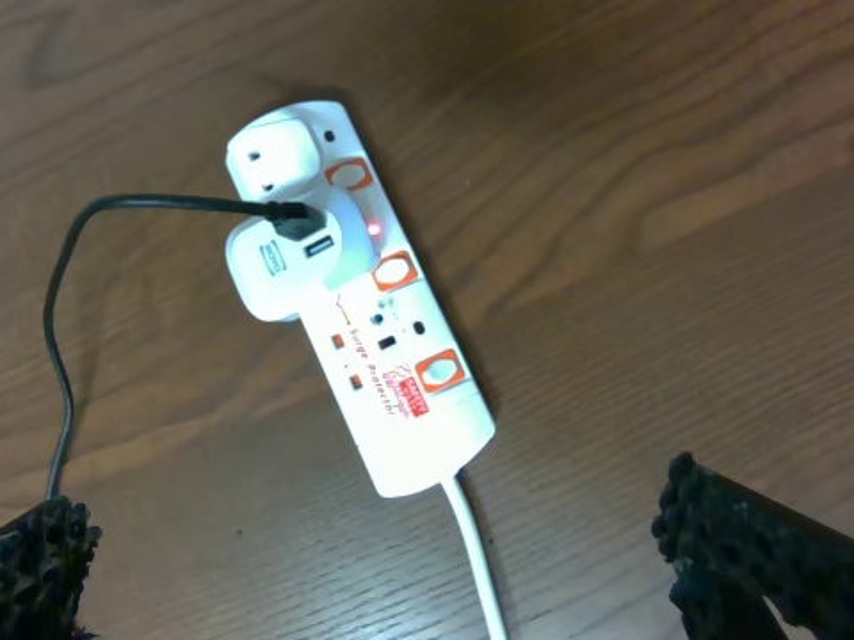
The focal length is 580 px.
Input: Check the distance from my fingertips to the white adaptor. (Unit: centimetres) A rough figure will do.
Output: 18 centimeters.
